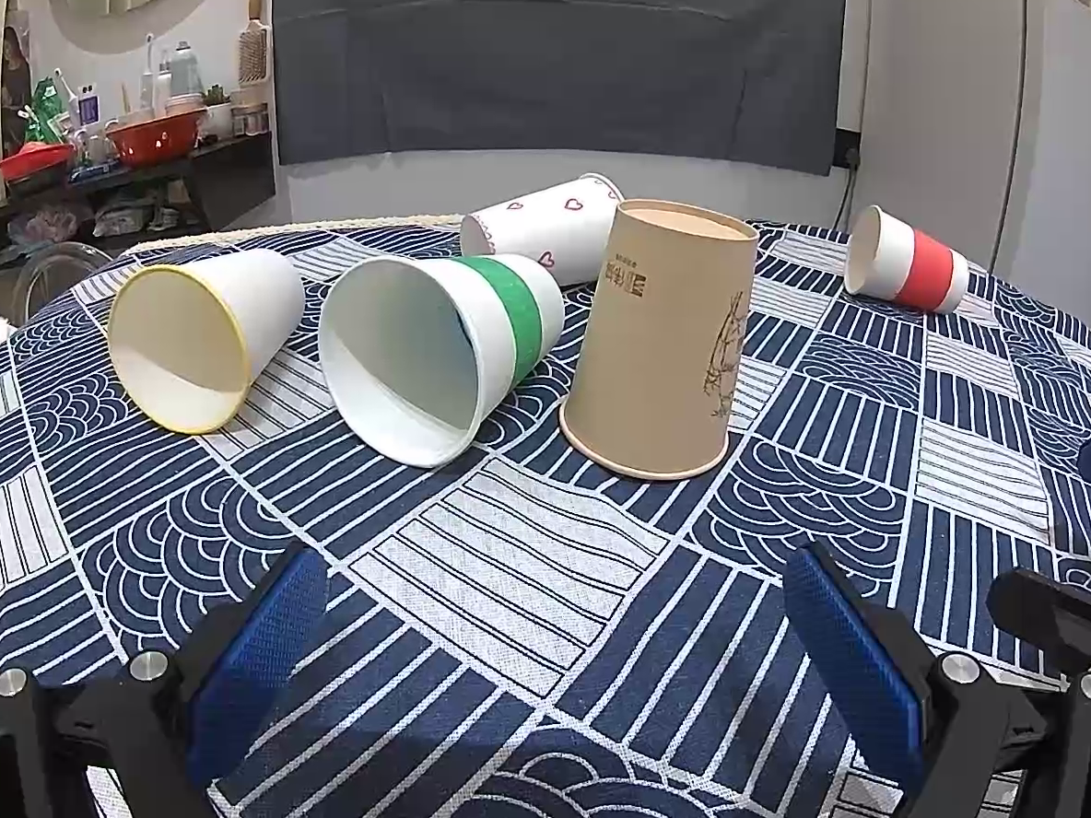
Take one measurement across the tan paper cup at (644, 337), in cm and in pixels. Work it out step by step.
True span ≈ 5.3 cm
Edges: (587, 329), (740, 353)
Apparent span = √((740 − 587)² + (353 − 329)²) = 155 px
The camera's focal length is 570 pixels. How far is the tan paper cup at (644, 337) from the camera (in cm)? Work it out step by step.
Depth = focal length × true span ÷ apparent span = 570 × 5.3 ÷ 155 = 19.5 cm
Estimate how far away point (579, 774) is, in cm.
10.5
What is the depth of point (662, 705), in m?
0.122
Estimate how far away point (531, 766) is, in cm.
10.7
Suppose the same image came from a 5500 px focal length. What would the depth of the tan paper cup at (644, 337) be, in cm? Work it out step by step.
Depth = focal length × true span ÷ apparent span = 5500 × 5.3 ÷ 155 = 188.1 cm
